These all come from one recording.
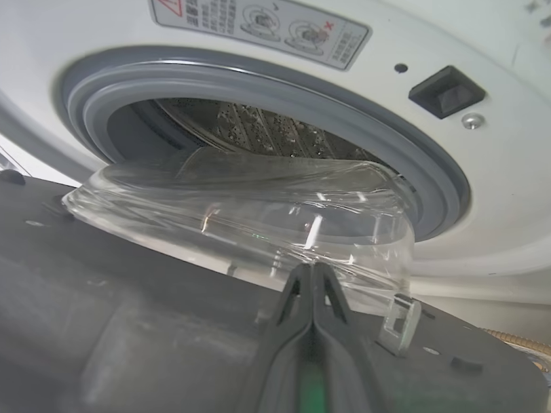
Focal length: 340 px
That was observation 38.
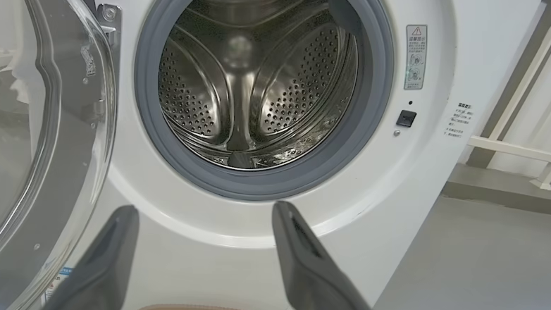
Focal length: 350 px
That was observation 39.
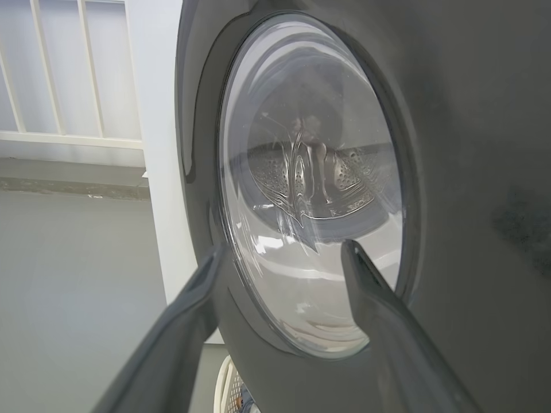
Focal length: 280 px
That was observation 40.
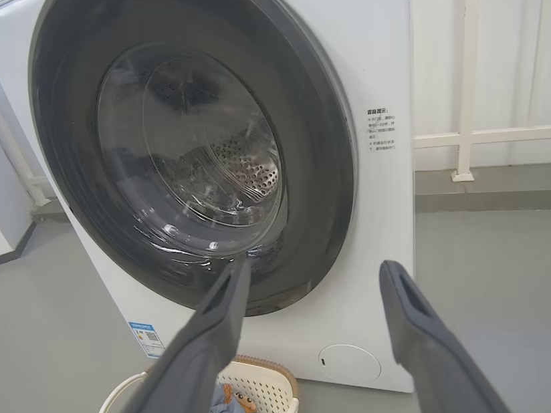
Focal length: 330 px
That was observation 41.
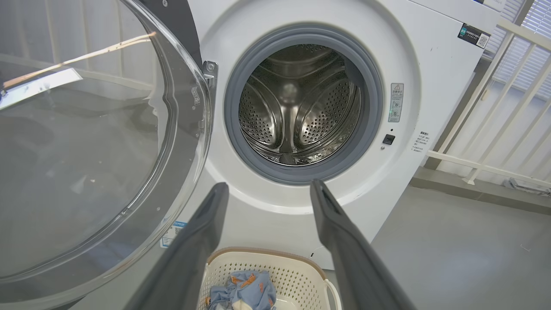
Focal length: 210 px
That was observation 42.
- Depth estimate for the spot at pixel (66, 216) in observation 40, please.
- The depth is 1.126 m.
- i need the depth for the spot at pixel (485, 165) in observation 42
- 1.298 m or so.
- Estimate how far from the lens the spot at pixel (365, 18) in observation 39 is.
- About 0.428 m.
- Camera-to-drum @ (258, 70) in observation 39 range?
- Around 0.748 m.
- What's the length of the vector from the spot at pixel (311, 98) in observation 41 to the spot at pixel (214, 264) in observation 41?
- 0.300 m or so.
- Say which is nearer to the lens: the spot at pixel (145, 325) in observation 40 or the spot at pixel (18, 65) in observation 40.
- The spot at pixel (145, 325) in observation 40, I think.
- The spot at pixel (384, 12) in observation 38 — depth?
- About 0.104 m from the camera.
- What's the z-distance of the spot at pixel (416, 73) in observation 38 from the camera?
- 0.127 m, roughly.
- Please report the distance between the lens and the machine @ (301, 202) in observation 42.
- Depth: 0.547 m.
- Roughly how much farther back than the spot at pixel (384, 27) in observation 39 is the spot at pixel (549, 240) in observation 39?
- That's about 0.909 m.
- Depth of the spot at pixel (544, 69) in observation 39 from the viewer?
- Approximately 1.396 m.
